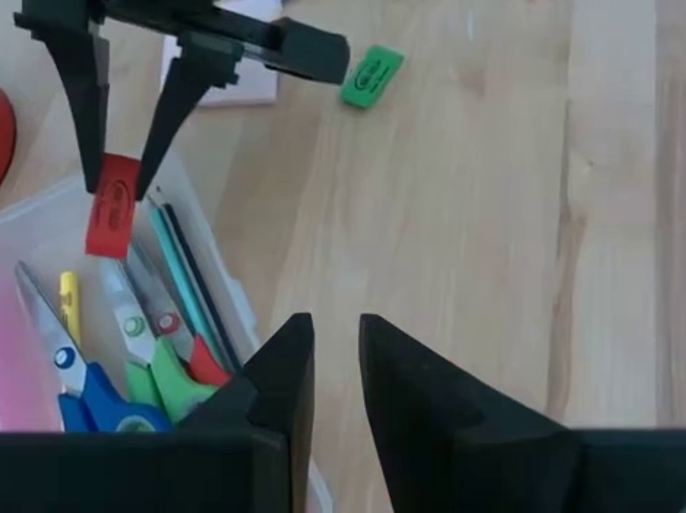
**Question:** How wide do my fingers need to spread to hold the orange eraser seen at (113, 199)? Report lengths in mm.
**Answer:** 20 mm

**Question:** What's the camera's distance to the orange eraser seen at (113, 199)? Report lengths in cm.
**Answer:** 22.7 cm

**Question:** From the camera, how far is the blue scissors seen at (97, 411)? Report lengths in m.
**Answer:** 0.213 m

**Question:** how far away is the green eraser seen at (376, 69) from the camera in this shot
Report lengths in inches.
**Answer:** 11.5 in

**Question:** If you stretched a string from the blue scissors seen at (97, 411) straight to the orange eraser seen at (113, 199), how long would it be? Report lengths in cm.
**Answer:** 9.8 cm

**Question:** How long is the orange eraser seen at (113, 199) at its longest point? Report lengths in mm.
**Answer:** 50 mm

